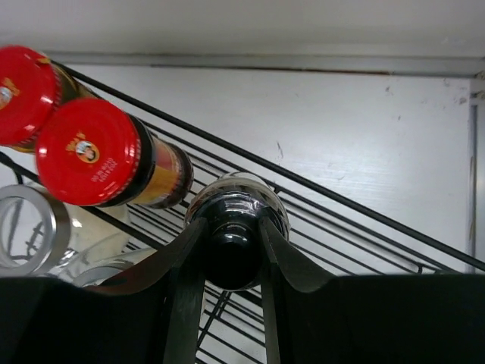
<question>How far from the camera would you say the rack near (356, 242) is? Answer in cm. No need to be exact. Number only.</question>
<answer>41</answer>
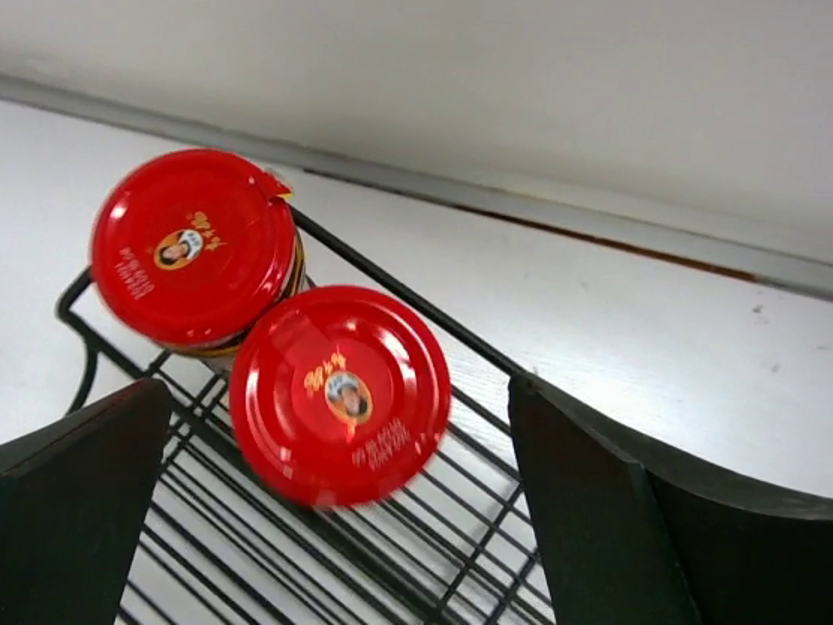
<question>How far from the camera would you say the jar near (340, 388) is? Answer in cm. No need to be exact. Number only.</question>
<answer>17</answer>
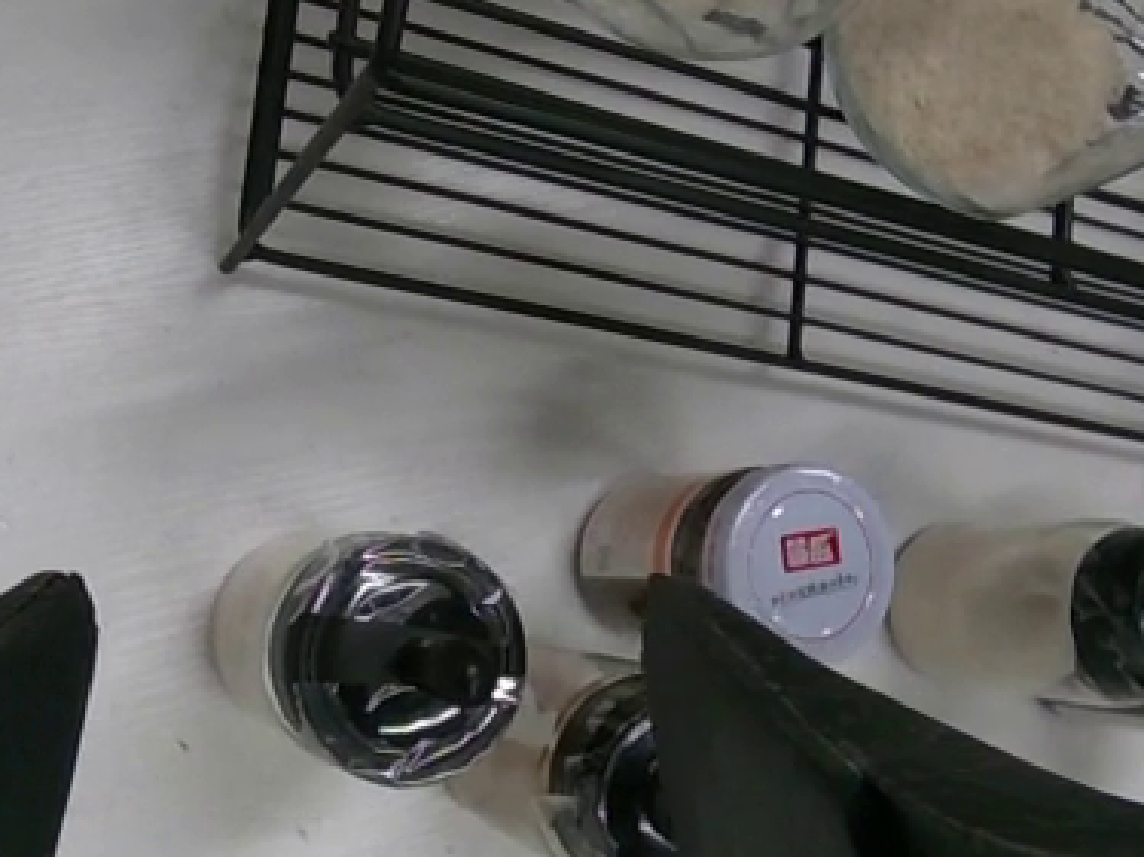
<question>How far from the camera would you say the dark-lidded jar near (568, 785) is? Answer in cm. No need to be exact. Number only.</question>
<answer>32</answer>
